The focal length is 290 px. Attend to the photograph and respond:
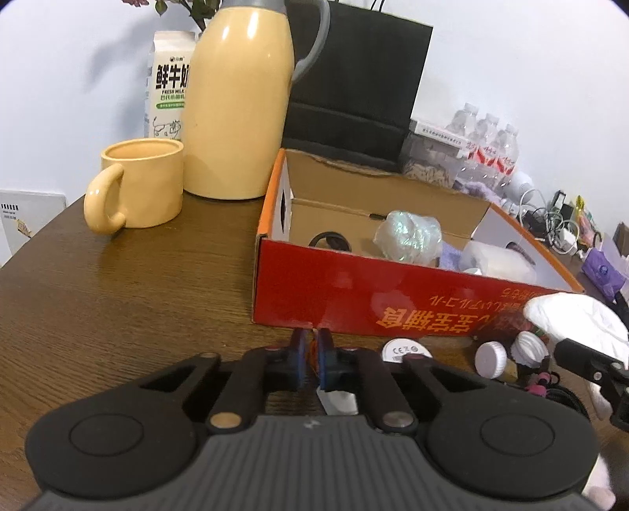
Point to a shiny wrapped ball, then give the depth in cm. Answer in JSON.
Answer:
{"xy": [409, 234], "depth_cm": 27.1}

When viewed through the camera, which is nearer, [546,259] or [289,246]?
[289,246]

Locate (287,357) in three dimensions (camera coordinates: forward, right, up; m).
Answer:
(0.099, -0.009, -0.033)

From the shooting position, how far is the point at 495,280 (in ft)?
0.60

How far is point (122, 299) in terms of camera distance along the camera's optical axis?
19.0 centimetres

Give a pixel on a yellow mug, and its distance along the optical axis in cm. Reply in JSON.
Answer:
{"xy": [138, 185], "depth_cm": 24.3}

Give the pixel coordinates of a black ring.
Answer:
(328, 241)

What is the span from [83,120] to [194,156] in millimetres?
499

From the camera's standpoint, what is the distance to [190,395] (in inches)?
2.62

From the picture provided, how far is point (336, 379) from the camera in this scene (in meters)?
0.10

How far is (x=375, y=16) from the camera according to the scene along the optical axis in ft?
1.14

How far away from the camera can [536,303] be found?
164mm

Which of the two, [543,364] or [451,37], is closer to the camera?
[543,364]

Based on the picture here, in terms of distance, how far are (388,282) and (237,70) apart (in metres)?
0.28

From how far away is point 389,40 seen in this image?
1.204 feet

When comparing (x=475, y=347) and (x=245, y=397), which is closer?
(x=245, y=397)

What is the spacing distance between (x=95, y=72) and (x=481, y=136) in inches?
35.39

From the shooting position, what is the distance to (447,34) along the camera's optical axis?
1.399ft

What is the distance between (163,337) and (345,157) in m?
0.41

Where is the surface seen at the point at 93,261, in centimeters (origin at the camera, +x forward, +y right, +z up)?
(21.4, -20.1, 0.2)
